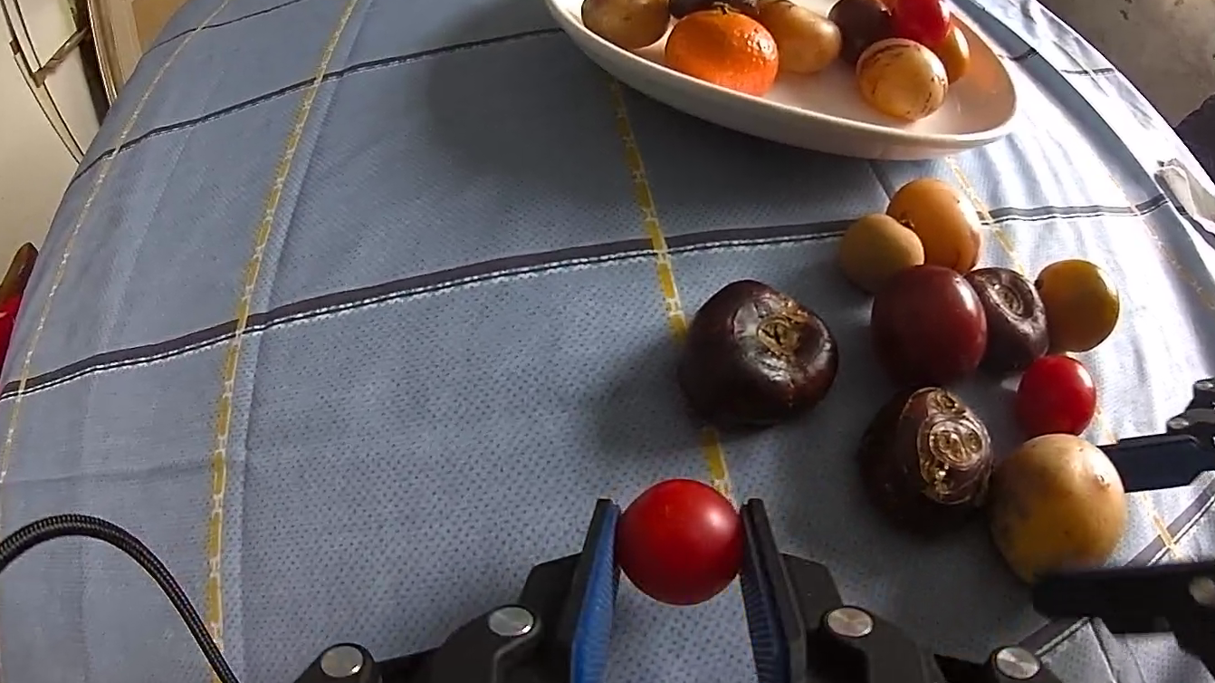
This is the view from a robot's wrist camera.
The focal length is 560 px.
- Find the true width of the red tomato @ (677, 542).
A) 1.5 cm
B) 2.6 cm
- B
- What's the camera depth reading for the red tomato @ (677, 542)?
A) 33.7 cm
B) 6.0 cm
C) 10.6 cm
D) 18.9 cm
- C
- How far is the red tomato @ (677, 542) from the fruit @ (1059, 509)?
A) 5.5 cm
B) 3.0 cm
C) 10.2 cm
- C
